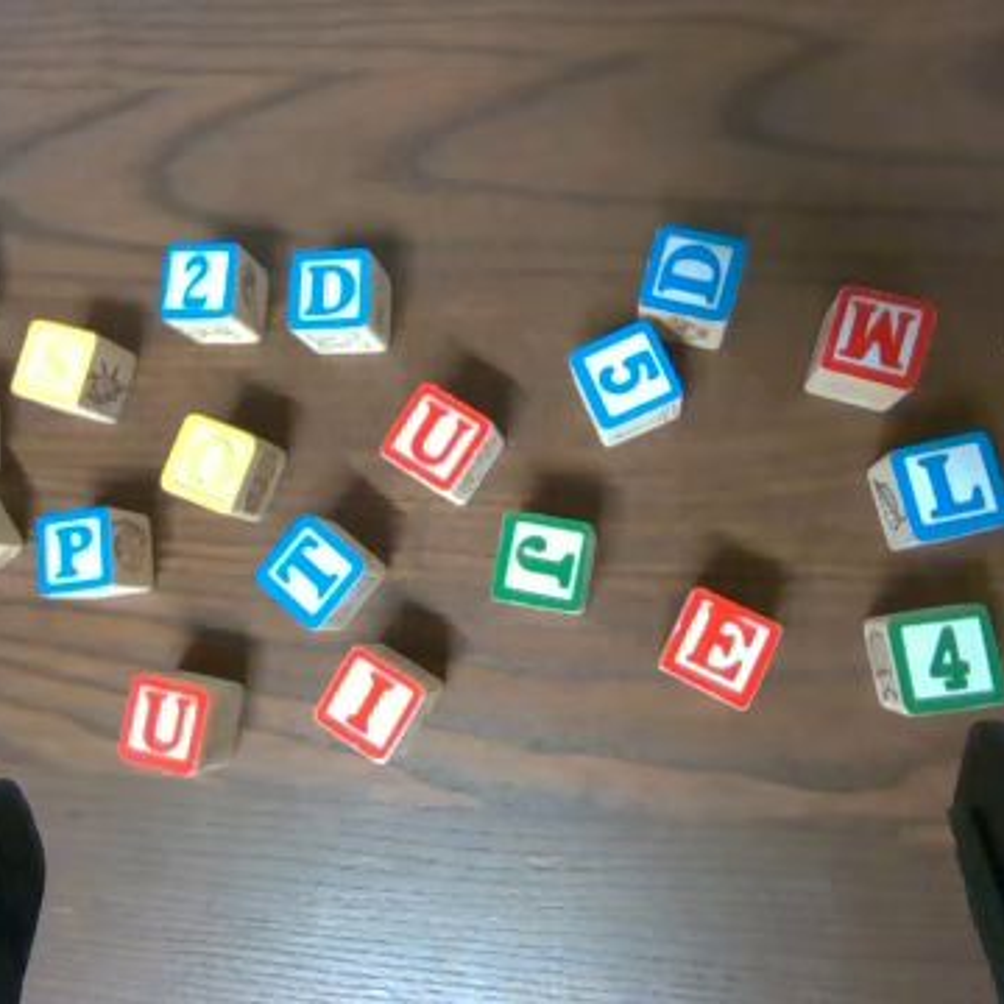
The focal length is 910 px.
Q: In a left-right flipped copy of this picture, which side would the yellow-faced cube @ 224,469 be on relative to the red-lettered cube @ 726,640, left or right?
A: right
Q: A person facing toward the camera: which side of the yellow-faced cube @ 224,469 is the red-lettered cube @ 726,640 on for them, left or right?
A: left
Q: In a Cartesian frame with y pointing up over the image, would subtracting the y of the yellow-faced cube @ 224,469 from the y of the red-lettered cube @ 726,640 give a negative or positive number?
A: negative
